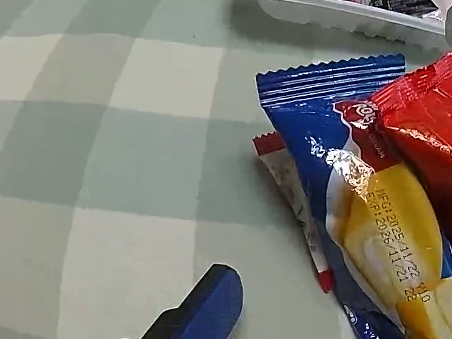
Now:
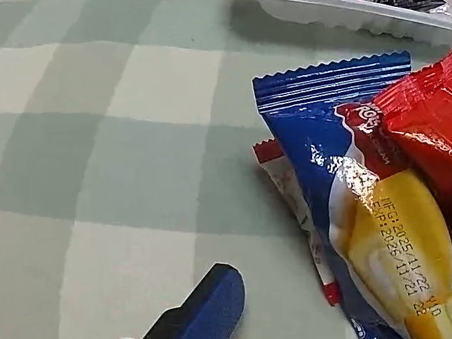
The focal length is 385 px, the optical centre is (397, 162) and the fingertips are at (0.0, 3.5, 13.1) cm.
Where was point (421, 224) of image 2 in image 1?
[413, 216]
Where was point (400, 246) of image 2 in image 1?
[392, 235]
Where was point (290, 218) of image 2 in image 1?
[287, 210]
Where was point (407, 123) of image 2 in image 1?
[402, 120]
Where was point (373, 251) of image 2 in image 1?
[367, 238]
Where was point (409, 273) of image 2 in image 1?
[401, 260]
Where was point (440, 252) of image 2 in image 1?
[430, 242]
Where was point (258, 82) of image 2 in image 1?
[261, 77]
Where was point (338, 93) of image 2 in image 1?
[336, 91]
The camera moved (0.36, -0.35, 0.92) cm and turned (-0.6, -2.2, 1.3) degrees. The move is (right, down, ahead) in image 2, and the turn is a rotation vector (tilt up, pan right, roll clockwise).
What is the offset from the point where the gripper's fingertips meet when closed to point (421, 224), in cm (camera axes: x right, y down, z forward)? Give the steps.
Same point in image 1: (413, 216)
Lens distortion: small
Without the rotation = (413, 216) rotated by (0.6, 2.2, -1.3) degrees = (429, 211)
Parallax in y = 211 - 224 = -13 px
Pixels from centre = 211 - 162 = 49 px
Depth = (focal length × move down - pixels from centre × move ahead) / parallax = (385 × (-0.35) - 49 × 0.92) / (-13) = (-134.75 - 45.08) / (-13) = -179.83 / (-13) = 13.8 cm
Right of the camera = (x - centre x) × depth / focal length = (421 - 397) × 13.8 / 385 = 0.9 cm
Down from the camera = (y - centre y) × depth / focal length = (224 - 162) × 13.8 / 385 = 2.2 cm
Offset = (right, down, depth) - fingertips = (0.9, 2.2, 13.8) - (0.0, 3.5, 13.1) = (0.9, -1.3, 0.7) cm
Would the fingertips close on that exact spot? maybe
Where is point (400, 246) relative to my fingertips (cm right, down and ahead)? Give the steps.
Same point in image 1: (392, 235)
Lens distortion: small
Without the rotation = (392, 235) rotated by (0.6, 2.2, -1.3) degrees = (408, 231)
Parallax in y = 231 - 246 = -15 px
Pixels from centre = 231 - 162 = 69 px
Depth = (focal length × move down - pixels from centre × move ahead) / parallax = (385 × (-0.35) - 69 × 0.92) / (-15) = (-134.75 - 63.48) / (-15) = -198.23 / (-15) = 13.2 cm
Right of the camera = (x - centre x) × depth / focal length = (400 - 397) × 13.2 / 385 = 0.1 cm
Down from the camera = (y - centre y) × depth / focal length = (246 - 162) × 13.2 / 385 = 2.9 cm
Offset = (right, down, depth) - fingertips = (0.1, 2.9, 13.2) - (0.0, 3.5, 13.1) = (0.1, -0.6, 0.1) cm
Would the fingertips close on that exact spot? yes
